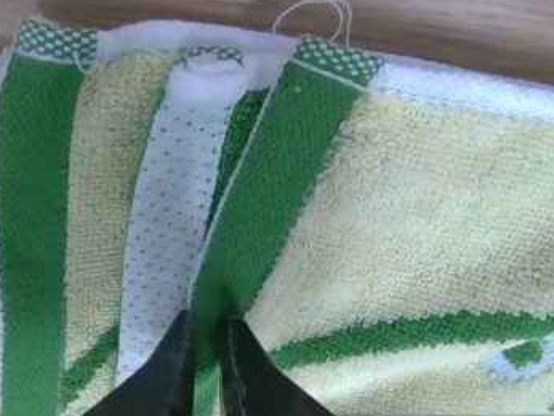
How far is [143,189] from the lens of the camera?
127 millimetres

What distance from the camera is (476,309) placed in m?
0.151

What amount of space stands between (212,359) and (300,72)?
70 mm

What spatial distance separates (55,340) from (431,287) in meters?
0.089

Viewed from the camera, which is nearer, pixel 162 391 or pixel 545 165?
pixel 162 391

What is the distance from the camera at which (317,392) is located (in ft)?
0.525

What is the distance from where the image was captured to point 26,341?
0.144 meters

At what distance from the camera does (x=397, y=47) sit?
0.126 metres

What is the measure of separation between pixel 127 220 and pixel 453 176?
6.9cm

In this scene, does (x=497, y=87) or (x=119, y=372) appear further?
(x=119, y=372)

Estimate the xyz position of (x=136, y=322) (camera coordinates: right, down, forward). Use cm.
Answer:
(-3.3, 2.7, 14.3)

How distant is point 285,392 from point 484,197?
0.220ft

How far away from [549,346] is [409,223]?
0.057 m

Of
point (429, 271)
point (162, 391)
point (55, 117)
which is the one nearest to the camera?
point (162, 391)

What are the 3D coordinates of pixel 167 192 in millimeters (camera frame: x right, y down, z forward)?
(-22, -3, 128)

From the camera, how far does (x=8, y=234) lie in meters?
0.130

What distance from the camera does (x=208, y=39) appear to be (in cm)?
11.7

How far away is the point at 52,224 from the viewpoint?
0.428 feet

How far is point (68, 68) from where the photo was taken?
0.376ft

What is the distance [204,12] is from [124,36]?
15 millimetres

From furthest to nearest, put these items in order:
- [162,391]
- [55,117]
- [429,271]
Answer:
[429,271], [55,117], [162,391]

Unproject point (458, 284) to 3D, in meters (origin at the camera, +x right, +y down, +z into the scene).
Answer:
(0.042, 0.018, 0.148)
